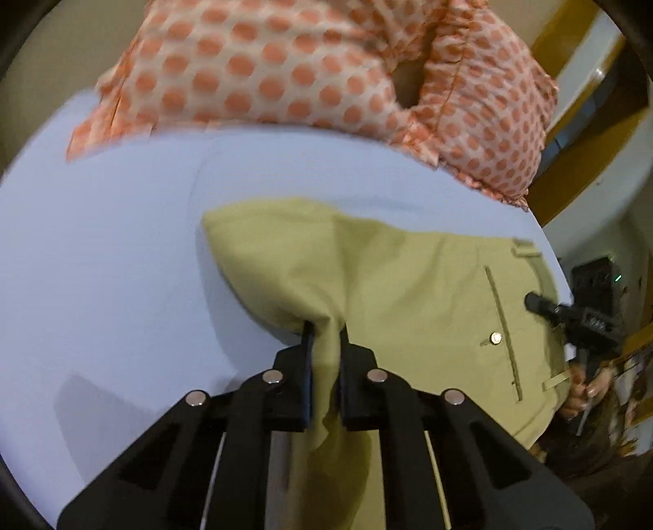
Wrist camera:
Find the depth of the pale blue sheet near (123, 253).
5.1 in.
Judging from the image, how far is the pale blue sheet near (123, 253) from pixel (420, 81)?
21.2 in.
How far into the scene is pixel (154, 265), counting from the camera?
5.4 in.
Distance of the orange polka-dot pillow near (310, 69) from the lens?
8.8 in.
